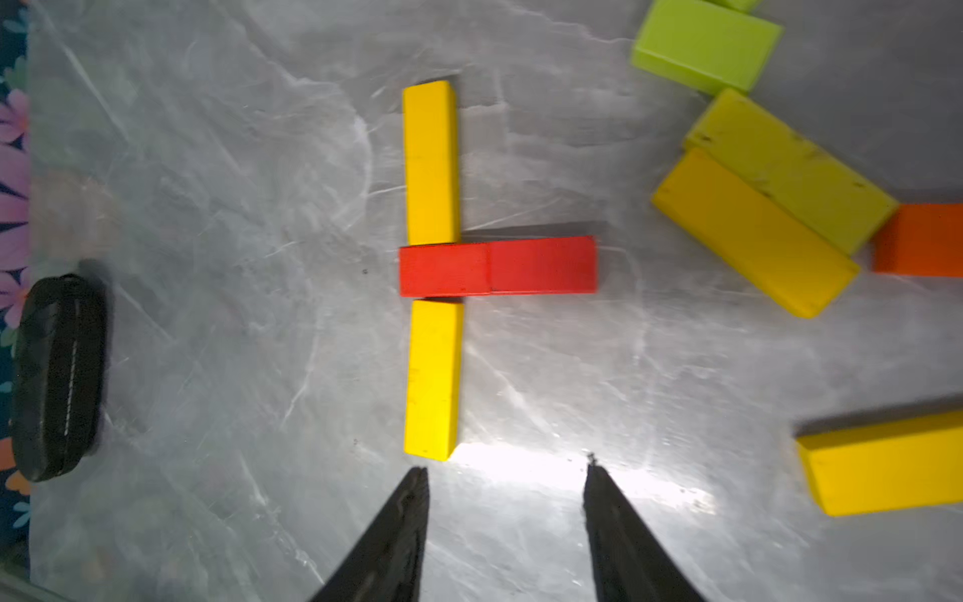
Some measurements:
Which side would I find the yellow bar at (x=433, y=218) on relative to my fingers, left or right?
left

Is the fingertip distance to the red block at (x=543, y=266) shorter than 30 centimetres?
yes

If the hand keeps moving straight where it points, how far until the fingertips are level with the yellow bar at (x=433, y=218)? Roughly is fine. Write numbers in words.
fourteen centimetres

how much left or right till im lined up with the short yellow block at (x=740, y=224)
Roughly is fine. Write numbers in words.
right: twelve centimetres

